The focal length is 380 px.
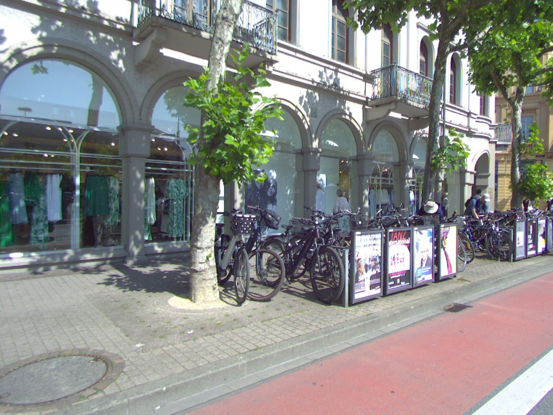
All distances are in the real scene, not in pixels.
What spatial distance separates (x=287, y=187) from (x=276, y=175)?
0.86 meters

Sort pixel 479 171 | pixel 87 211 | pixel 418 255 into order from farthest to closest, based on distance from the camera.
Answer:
1. pixel 479 171
2. pixel 87 211
3. pixel 418 255

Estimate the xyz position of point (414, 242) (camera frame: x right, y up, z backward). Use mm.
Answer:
(2166, -531, -5888)

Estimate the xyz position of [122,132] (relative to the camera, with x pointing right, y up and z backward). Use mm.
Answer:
(-3109, 1459, -7708)

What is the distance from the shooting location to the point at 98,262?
24.7ft

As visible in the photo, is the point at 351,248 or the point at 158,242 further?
the point at 158,242

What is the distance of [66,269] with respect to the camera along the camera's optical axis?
7.14 metres

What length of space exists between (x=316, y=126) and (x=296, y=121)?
593 mm

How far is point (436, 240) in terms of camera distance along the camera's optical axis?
20.8ft

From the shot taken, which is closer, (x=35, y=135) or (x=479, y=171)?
(x=35, y=135)

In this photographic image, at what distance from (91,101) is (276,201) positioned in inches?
220

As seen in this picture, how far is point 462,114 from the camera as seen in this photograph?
1659 cm

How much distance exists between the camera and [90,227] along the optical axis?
977 centimetres

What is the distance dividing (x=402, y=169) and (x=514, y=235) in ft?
18.9

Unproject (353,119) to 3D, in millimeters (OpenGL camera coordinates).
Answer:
(2450, 2691, -11877)

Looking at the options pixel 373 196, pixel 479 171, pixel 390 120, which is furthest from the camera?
pixel 479 171

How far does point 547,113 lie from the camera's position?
106ft

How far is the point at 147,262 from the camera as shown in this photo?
7769 mm

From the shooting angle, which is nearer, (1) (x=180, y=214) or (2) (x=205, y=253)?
(2) (x=205, y=253)

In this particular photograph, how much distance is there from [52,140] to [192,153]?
31.3ft

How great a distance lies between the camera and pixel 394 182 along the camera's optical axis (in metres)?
14.4

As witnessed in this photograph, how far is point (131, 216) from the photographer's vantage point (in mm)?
7739

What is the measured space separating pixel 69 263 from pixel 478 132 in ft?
58.4
